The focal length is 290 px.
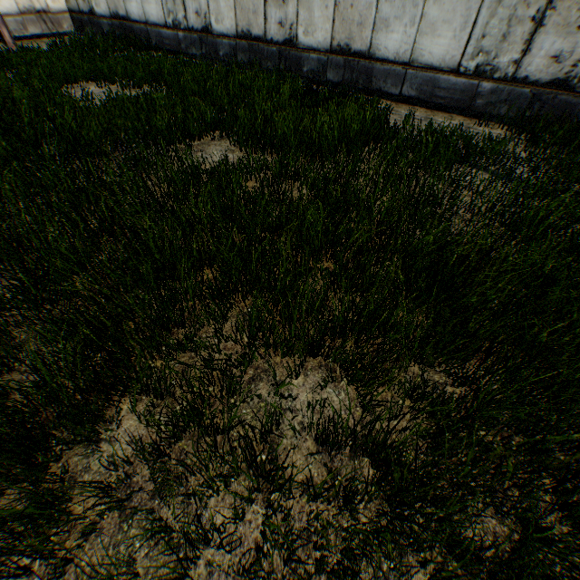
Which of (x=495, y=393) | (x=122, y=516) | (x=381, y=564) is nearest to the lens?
(x=381, y=564)

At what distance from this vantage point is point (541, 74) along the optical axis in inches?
255

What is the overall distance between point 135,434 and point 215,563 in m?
1.03

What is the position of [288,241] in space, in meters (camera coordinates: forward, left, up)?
(3.04, 0.01, 0.51)

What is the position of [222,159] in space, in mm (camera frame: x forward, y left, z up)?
(4961, 1155, 2225)

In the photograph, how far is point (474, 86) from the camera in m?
7.20

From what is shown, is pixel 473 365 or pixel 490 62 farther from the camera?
pixel 490 62

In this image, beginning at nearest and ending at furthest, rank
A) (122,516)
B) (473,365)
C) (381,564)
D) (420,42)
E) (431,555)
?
1. (431,555)
2. (381,564)
3. (122,516)
4. (473,365)
5. (420,42)

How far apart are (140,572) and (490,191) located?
21.0ft

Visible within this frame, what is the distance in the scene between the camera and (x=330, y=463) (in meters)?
2.14

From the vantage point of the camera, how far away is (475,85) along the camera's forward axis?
7180mm

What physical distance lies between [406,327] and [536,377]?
956 millimetres

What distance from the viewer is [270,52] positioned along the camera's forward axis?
9.58m

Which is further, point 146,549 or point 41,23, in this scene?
point 41,23

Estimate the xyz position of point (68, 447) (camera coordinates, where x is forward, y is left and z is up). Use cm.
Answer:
(209, 159, -113)

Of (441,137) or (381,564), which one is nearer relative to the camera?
(381,564)

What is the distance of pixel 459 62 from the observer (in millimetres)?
7129

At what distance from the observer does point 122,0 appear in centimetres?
1181

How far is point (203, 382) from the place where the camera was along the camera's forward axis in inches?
88.0

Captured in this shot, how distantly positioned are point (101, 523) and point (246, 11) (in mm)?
12813

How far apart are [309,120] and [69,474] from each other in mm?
6377

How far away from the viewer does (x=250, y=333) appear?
8.70 ft

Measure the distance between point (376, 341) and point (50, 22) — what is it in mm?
20840
